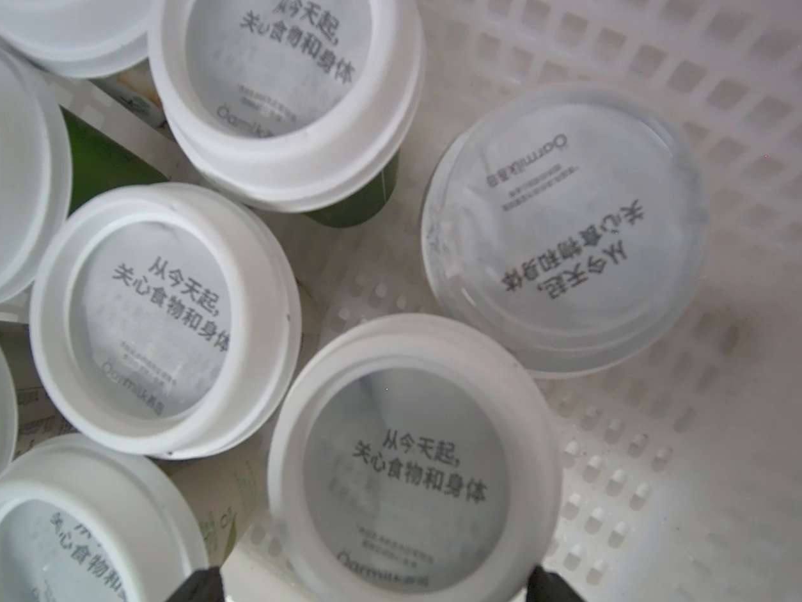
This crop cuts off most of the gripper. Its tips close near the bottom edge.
Looking at this frame, should the TCP go left to align with the white perforated plastic basket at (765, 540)? Answer yes or no. no
Robot self-check: advance 2.7 centimeters in gripper direction; still short of the yogurt cup at (287, 55)? Answer yes or no. yes
I need to point straight at the yogurt cup at (287, 55). How much left/right, how much up/down? left by 2.1 centimeters and up by 10.1 centimeters
How far must I push the gripper forward so the fingertips line up with the white perforated plastic basket? 3.1 centimeters
